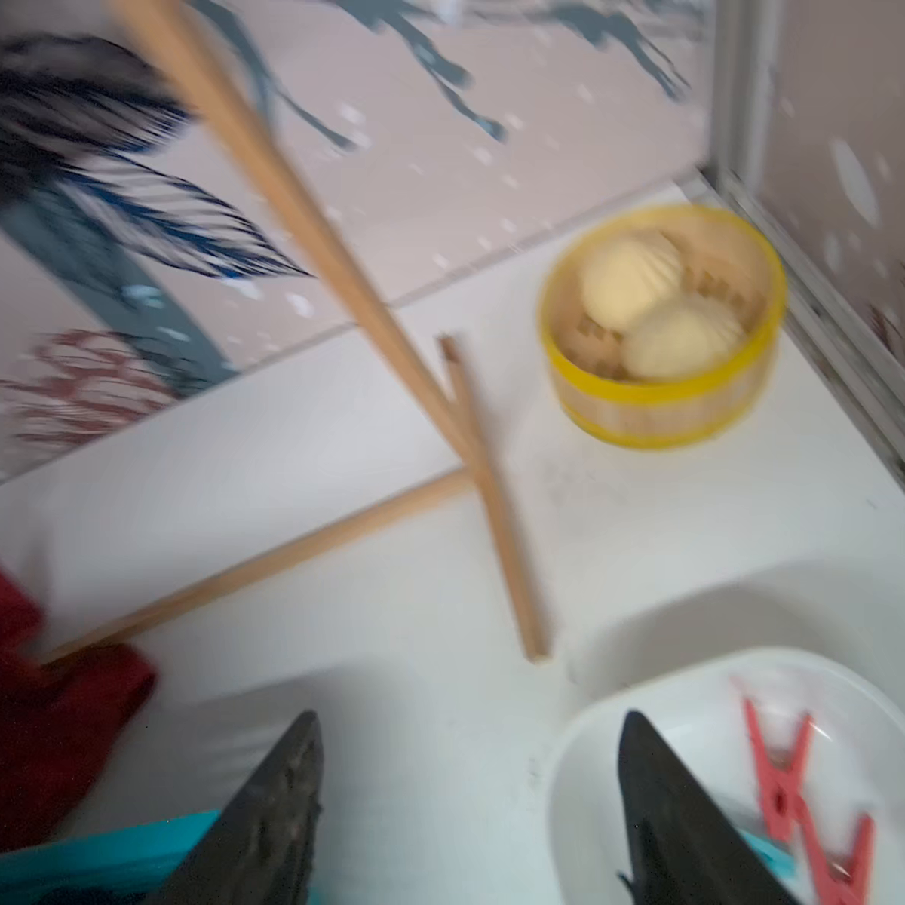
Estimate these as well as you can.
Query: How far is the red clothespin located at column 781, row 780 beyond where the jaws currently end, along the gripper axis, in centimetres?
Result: 9.3
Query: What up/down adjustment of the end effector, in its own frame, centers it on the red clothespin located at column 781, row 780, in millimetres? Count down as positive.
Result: 160
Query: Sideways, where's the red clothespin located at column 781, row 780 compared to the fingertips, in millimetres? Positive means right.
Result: 154
